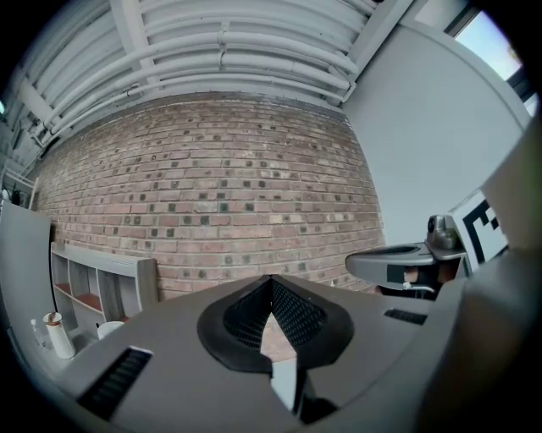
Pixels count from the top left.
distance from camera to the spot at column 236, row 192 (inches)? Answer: 23.1
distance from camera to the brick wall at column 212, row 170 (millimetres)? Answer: 586
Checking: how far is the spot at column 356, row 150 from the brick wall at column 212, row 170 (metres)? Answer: 1.085
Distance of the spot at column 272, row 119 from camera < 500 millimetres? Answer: nope
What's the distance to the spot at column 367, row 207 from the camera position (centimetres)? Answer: 76.0
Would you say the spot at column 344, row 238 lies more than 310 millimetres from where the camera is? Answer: yep
